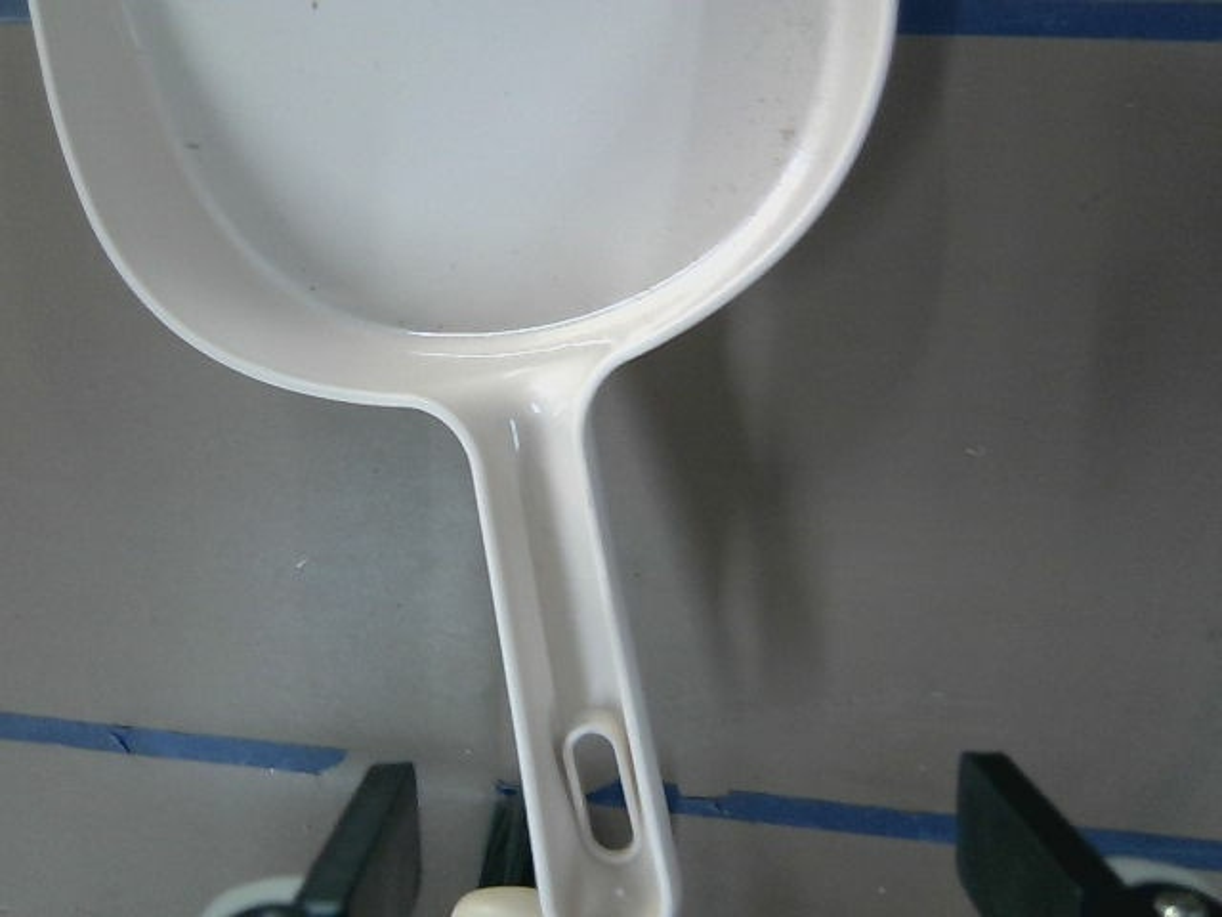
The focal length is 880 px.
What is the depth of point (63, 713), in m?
0.304
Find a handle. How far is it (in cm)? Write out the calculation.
Pixel: (566, 648)
Opposite edges: (505, 666), (629, 643)
Size in the image = √((629 − 505)² + (666 − 643)²) = 126 px
Real size ≈ 3.0 cm
Distance from the camera = focal length × real size / size in the image = 880 × 3.0 / 126 = 21.0 cm
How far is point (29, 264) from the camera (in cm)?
28.2
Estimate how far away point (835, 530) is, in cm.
26.0
